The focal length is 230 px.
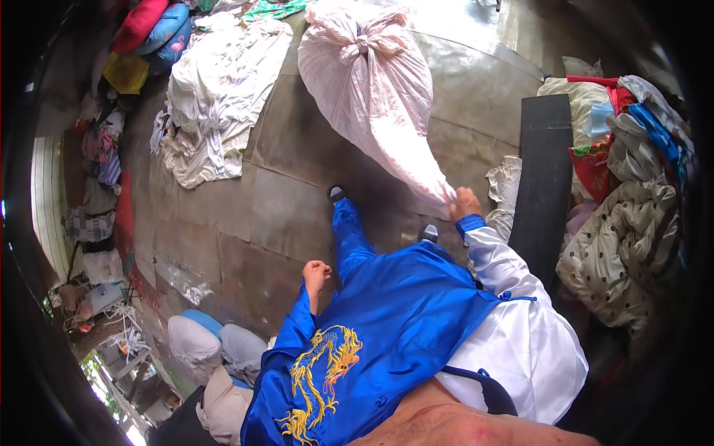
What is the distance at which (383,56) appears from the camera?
901 mm

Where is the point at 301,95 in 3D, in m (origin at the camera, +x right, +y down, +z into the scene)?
(-0.329, -0.752, 1.314)

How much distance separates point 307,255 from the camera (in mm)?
1563

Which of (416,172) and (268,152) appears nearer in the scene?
(416,172)

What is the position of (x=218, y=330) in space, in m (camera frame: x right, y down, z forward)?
(-1.319, 1.167, 1.743)

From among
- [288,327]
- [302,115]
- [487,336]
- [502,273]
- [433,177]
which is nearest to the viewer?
[487,336]

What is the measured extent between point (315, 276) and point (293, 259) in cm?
98.6

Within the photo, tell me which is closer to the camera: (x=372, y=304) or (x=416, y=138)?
(x=372, y=304)

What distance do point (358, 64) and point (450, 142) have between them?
0.685m

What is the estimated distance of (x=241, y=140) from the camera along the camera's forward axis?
4.785ft

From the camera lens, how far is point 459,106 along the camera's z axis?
3.943ft

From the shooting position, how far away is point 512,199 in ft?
3.714

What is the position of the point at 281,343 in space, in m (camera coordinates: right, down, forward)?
(-0.169, 0.315, 0.460)

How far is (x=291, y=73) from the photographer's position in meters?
1.293

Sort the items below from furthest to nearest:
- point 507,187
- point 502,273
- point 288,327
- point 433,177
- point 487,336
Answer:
point 507,187, point 433,177, point 288,327, point 502,273, point 487,336

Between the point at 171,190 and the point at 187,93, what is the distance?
0.941 meters

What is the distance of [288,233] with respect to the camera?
1.536 meters

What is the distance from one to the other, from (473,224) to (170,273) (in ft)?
9.126

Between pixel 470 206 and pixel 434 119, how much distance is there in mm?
956

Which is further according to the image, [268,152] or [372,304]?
[268,152]

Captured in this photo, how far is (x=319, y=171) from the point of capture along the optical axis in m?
1.419

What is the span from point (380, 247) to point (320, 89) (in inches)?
40.77

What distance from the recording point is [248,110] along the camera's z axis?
4.574 ft
